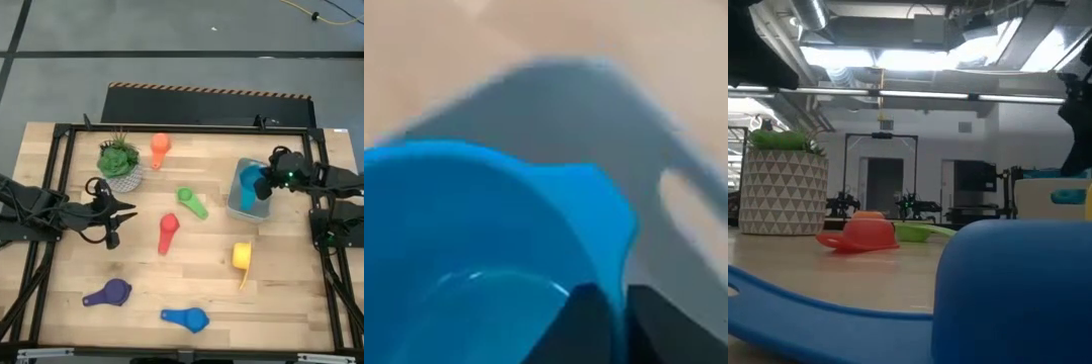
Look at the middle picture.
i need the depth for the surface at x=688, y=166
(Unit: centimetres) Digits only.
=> 15.5
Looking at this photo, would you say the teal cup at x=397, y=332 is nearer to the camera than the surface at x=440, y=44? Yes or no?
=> Yes.
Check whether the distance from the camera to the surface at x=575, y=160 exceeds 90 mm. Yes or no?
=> Yes.
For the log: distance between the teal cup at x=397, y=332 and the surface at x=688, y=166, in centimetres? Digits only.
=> 7.8
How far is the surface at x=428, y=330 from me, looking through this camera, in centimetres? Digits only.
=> 13.9
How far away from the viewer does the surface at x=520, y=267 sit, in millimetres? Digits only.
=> 138
